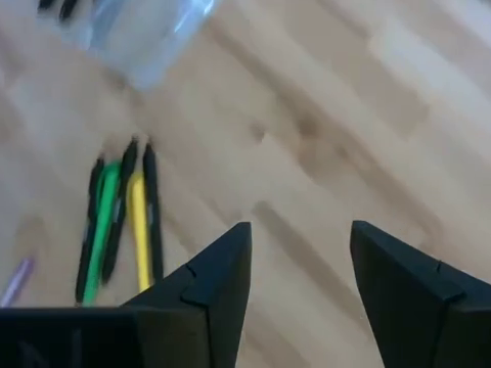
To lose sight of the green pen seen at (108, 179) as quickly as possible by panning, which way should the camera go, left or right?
right
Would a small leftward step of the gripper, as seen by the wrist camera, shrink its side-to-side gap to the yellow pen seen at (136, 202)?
yes
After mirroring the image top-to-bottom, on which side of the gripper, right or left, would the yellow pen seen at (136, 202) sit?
left
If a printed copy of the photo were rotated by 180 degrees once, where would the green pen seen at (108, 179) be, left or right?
right
